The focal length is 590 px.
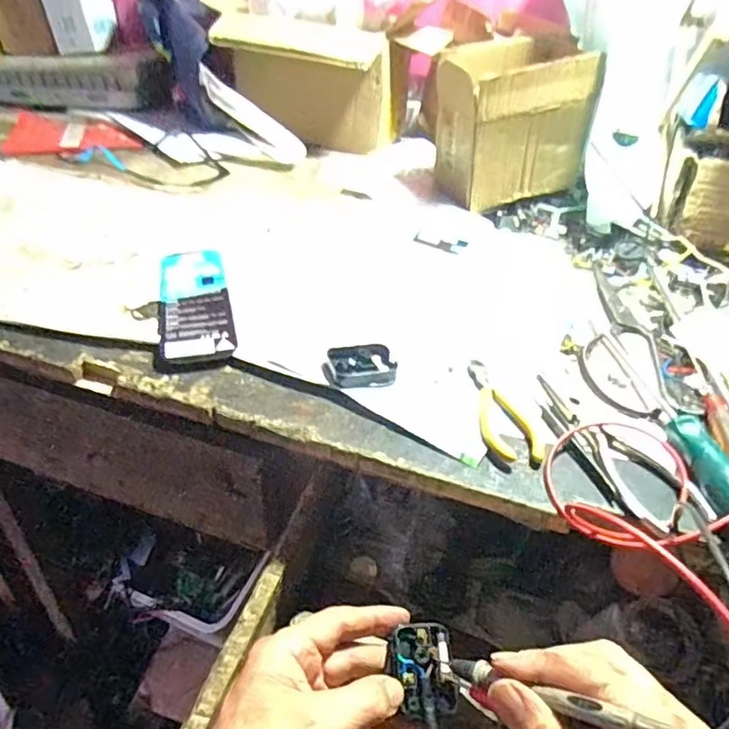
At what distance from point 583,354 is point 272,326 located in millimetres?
252

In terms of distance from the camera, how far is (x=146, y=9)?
29.72 inches

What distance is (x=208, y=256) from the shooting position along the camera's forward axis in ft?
1.870

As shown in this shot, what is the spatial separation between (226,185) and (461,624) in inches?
21.56

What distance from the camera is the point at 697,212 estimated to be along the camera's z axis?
0.579m

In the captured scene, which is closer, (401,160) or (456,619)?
(456,619)

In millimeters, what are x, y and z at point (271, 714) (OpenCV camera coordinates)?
(-46, 173, 290)

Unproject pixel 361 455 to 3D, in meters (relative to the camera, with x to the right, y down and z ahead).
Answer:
(-0.002, 0.060, 0.390)

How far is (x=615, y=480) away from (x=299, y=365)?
0.759 feet

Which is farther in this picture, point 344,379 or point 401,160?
point 401,160

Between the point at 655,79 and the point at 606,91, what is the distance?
0.192ft

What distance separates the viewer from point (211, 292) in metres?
0.518

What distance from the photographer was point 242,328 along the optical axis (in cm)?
47.1

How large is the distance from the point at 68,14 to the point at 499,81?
627 mm

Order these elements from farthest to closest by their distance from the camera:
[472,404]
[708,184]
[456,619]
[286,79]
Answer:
[286,79], [708,184], [456,619], [472,404]

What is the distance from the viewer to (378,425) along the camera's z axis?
409 mm

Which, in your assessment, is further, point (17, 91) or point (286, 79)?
point (17, 91)

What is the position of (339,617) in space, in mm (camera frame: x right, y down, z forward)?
(-15, 149, 347)

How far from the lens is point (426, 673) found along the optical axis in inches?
13.53

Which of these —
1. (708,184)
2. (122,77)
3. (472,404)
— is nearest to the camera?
(472,404)

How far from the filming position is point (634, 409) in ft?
1.414

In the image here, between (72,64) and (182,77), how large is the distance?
20.6cm

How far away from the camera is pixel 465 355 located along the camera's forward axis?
1.530 ft
